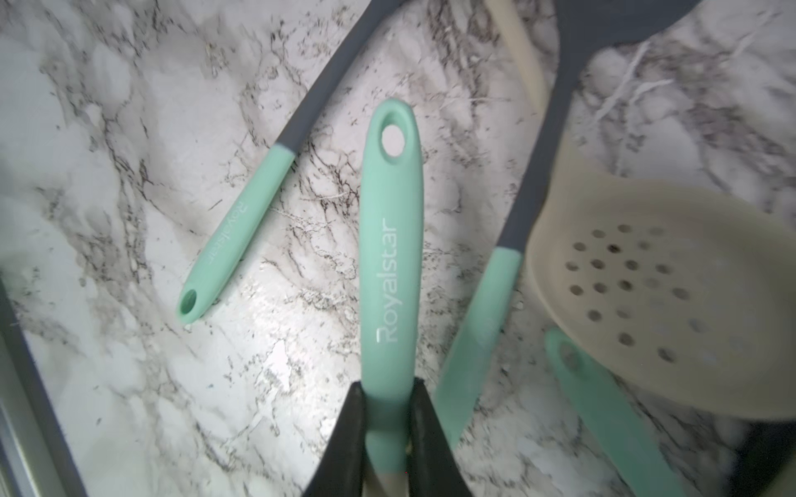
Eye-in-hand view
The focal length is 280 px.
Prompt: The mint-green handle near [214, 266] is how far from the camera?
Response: roughly 15 cm

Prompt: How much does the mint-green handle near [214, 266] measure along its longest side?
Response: roughly 10 cm

